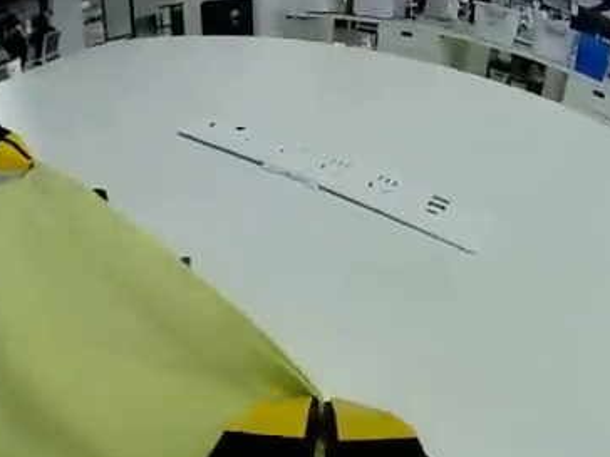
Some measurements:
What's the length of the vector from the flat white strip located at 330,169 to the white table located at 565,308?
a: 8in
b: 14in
a
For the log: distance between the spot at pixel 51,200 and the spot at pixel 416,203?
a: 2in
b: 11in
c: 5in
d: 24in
b
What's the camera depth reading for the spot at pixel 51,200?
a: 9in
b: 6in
a
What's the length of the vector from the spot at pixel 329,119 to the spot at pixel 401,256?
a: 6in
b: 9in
b
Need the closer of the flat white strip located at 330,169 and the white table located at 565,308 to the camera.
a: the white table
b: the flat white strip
a
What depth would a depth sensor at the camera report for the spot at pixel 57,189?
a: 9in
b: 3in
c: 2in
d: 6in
a
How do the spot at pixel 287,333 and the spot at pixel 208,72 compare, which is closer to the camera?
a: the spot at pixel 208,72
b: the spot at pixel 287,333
b
